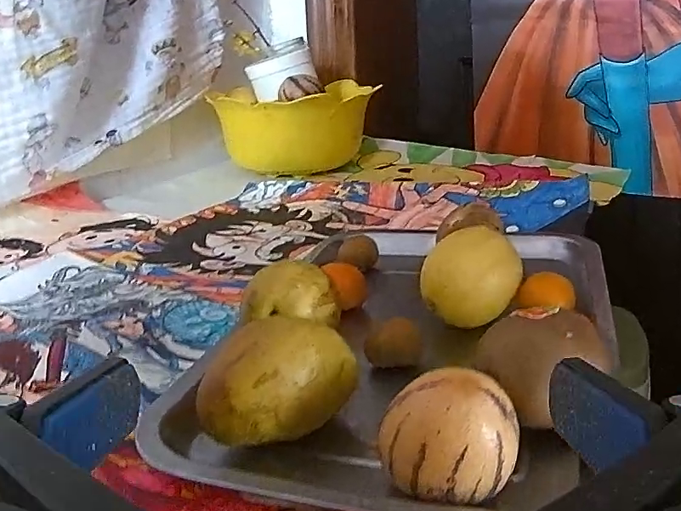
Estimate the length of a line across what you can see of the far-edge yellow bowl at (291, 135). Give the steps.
True span ≈ 17.0 cm
Opposite edges: (223, 135), (364, 124)
Apparent span = √((364 − 223)² + (135 − 124)²) = 141 px
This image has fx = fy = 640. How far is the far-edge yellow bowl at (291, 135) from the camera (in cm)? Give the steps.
Depth = focal length × true span / apparent span = 640 × 17.0 / 141 = 77.2 cm
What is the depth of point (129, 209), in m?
0.659
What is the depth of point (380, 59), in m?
0.955
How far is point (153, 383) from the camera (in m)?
0.313
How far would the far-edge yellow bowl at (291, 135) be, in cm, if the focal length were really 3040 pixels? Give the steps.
Depth = focal length × true span / apparent span = 3040 × 17.0 / 141 = 366.5 cm
